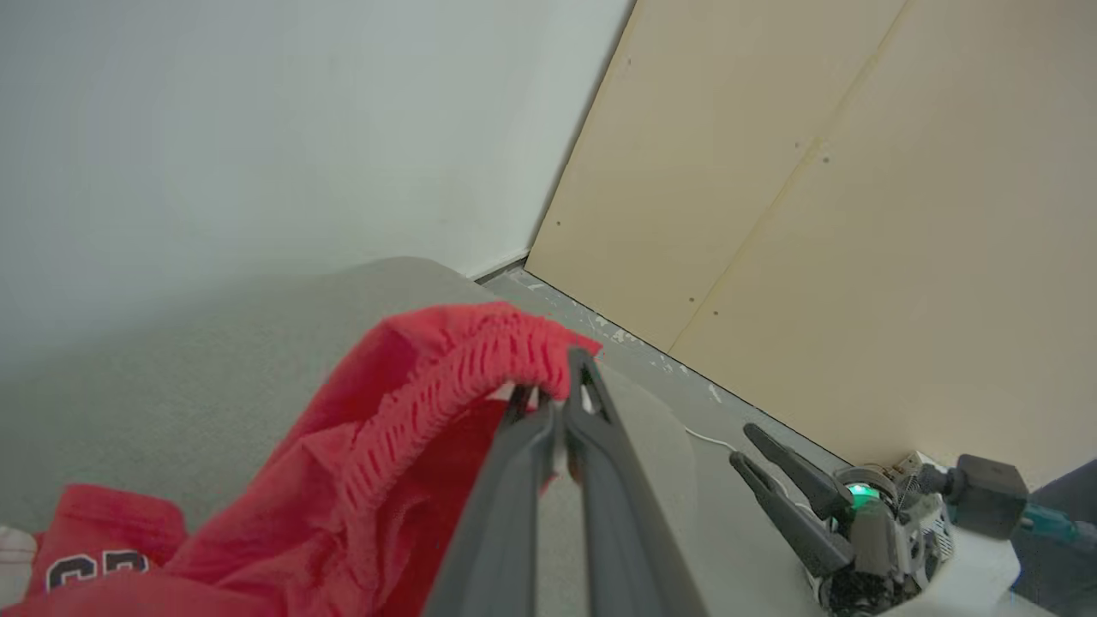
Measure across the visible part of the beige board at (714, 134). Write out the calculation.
Physical size ≈ 56.7 cm
Edge pixels: (607, 70), (786, 178)
Apparent size = sqrt((786 - 607)^2 + (178 - 70)^2) = 209 px
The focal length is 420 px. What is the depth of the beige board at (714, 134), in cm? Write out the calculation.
Depth = focal length * physical size / apparent size = 420 * 56.7 / 209 = 113.9 cm
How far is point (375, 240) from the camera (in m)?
0.751
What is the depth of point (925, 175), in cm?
87.3
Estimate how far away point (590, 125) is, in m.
1.264
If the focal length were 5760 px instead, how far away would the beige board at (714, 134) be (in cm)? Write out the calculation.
Depth = focal length * physical size / apparent size = 5760 * 56.7 / 209 = 1562.6 cm
